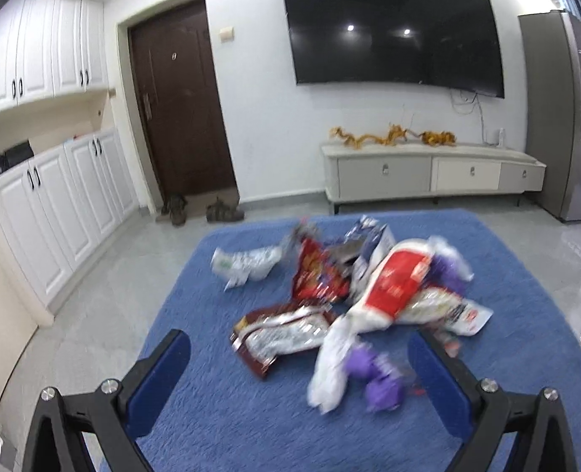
### How far is the point at 286,152 to the point at 264,183? In meters, please.
0.26

### Along the viewing direction, how far away is the point at 147,279? In meters, please.
1.27

### depth from camera for the point at 418,413
In meters, please.
0.17

### From the camera's point of view, is the point at 127,274 or the point at 147,177 farther away?
point at 147,177

### At what distance from the camera does the point at 286,152 appear? In meters, please.
1.61

### Tell me the distance from the viewpoint to the point at 264,183. In meters, please.
1.72

### quick q: the point at 321,288 under 0.2 m from the cam?
No.

